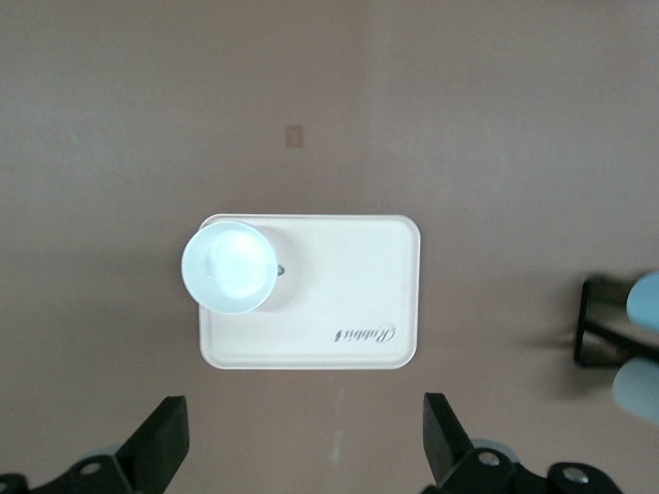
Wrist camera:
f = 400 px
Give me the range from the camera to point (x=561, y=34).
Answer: around 53.7 centimeters
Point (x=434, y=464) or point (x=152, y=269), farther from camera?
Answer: point (x=152, y=269)
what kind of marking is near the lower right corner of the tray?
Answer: dark cursive-style lettering, upside down
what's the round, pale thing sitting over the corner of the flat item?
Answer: it looks like a white cup or bowl.
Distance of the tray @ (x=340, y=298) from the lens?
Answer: around 56.8 centimeters
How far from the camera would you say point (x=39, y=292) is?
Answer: around 55.1 centimeters
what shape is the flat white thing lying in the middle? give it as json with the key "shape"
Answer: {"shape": "rounded rectangle"}
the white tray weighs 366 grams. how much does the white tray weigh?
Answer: the white tray weighs 366 grams.
